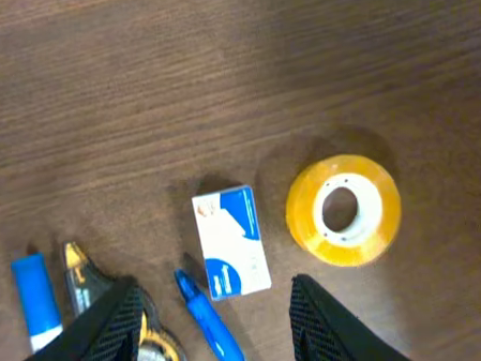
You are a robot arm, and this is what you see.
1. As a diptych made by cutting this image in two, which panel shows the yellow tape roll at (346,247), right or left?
right
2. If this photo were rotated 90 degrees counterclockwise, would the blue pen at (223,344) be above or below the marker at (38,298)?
above
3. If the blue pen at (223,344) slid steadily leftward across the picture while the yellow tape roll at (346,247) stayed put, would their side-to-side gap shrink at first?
no
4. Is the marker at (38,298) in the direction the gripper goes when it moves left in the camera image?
yes
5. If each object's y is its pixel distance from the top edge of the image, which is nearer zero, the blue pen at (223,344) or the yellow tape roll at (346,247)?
the yellow tape roll
